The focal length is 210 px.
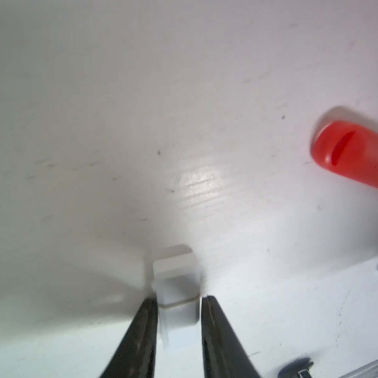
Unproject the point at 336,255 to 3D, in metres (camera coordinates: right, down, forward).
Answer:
(0.072, 0.030, 0.107)

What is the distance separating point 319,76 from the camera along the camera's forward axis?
0.191 feet

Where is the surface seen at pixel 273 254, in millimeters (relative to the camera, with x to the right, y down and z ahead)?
(36, 26, 93)

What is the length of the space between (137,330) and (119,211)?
0.131 feet

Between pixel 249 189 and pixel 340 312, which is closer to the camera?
pixel 249 189

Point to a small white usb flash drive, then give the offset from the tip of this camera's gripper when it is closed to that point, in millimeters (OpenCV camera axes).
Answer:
[176, 278], offset (-2, -19, -18)

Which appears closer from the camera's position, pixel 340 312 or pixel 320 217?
pixel 320 217

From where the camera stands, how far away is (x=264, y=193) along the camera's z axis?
7.4cm

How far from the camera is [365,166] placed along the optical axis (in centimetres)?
7.4

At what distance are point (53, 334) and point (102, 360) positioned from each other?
0.098 ft

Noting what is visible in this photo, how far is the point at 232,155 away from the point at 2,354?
0.111 metres

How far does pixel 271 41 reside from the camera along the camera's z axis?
0.167ft

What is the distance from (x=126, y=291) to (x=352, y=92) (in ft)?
0.321

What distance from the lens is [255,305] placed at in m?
0.111

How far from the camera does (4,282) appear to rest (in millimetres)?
65

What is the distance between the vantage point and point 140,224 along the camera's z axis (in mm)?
67

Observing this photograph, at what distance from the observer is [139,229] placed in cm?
6.8

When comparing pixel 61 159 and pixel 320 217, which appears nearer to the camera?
pixel 61 159
